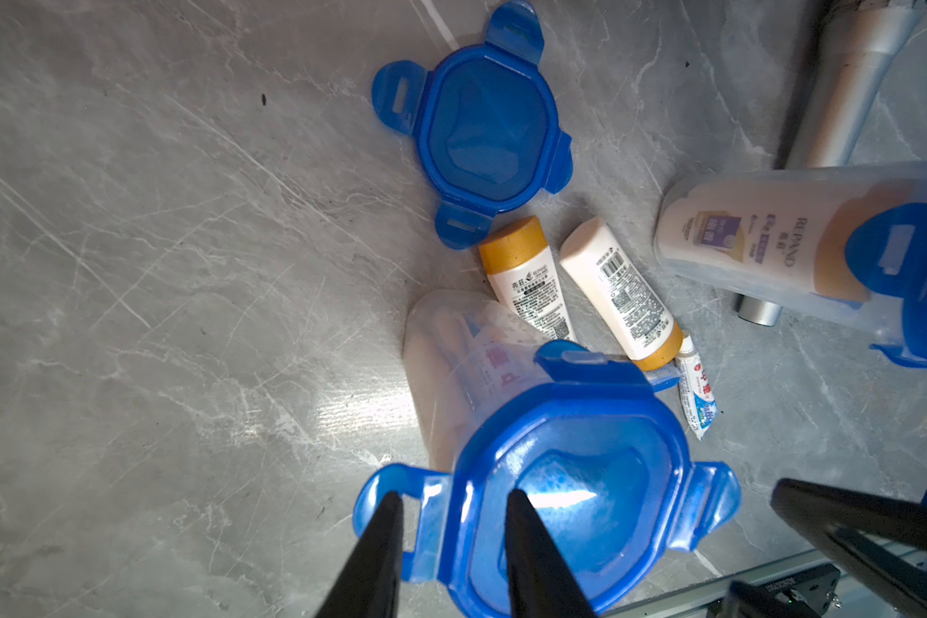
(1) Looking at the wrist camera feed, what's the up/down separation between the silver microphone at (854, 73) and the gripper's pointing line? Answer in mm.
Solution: 101 millimetres up
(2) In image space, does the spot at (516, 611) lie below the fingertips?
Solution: yes
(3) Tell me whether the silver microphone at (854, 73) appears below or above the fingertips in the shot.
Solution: above
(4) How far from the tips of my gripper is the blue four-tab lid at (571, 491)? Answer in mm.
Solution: 37 millimetres
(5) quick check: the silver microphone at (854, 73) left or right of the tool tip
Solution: right
